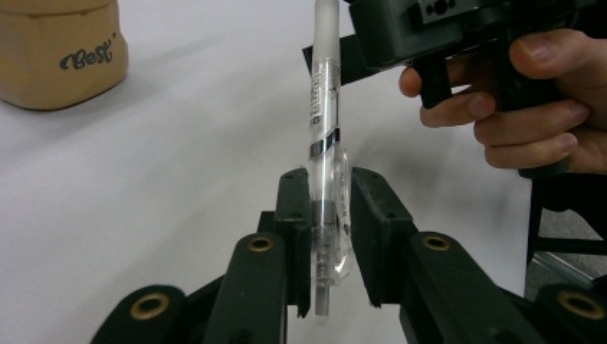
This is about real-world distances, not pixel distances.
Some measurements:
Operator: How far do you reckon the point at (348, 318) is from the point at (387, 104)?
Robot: 21.5 cm
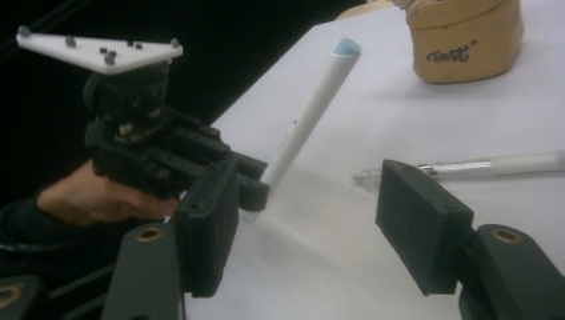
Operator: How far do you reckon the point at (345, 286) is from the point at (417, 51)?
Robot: 20.9 cm
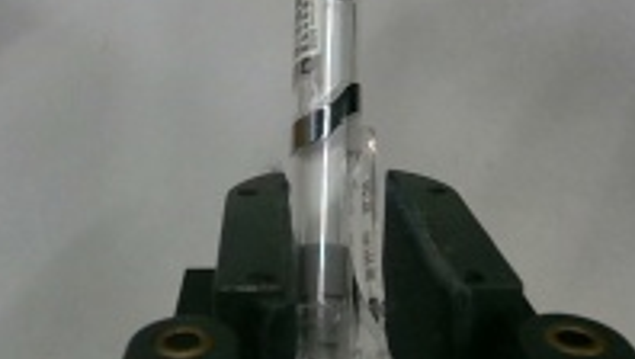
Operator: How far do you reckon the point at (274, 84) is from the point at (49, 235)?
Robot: 8.1 cm
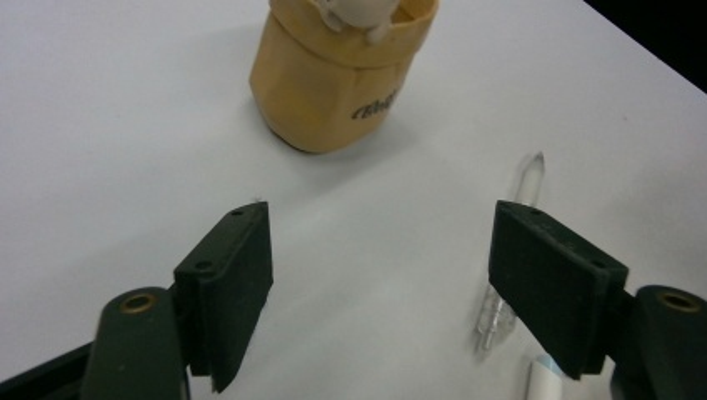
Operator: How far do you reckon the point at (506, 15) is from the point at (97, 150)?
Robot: 37.2 cm
